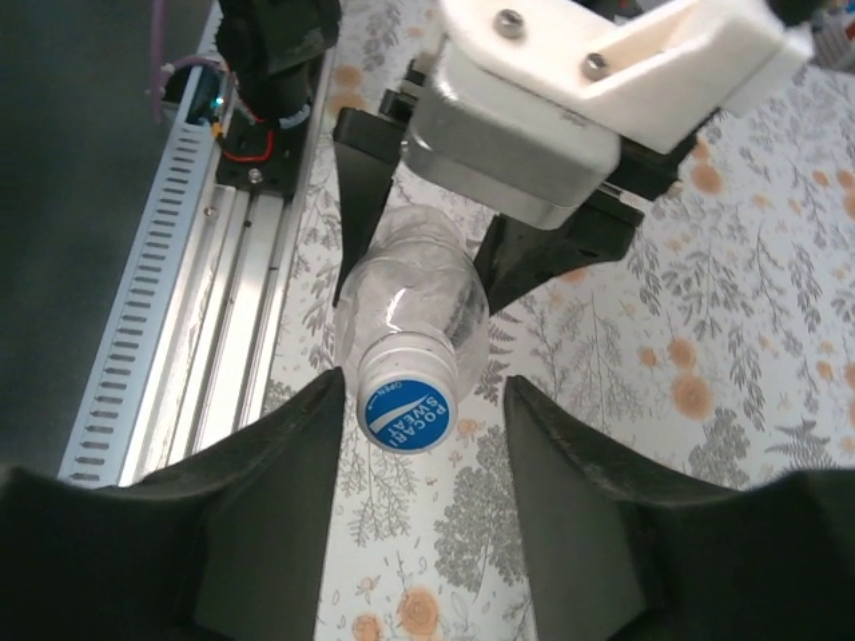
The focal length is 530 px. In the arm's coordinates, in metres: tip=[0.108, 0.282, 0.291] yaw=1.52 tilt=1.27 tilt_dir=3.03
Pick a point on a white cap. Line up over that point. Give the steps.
White cap: pixel (408, 370)
Spot straight below the gripper: (423, 385)
Error right in the picture ≈ -0.004 m
Error up in the picture ≈ 0.004 m
Picture right, in the arm's axes = (cos(yaw), sin(yaw)) = (cos(1.52), sin(1.52)) = (0.051, 0.999)
Picture up, in the arm's axes = (-sin(yaw), cos(yaw)) = (-0.999, 0.051)
Move = error right × picture right + error up × picture up = -0.004 × (0.051, 0.999) + 0.004 × (-0.999, 0.051) = (-0.004, -0.004) m
Target = tip + move = (0.108, 0.282) + (-0.004, -0.004) = (0.104, 0.278) m
Distance to move = √((-0.004)² + (-0.004)²) = 0.006 m
Already lined up (within 0.02 m)? 0.006 < 0.02, so yes
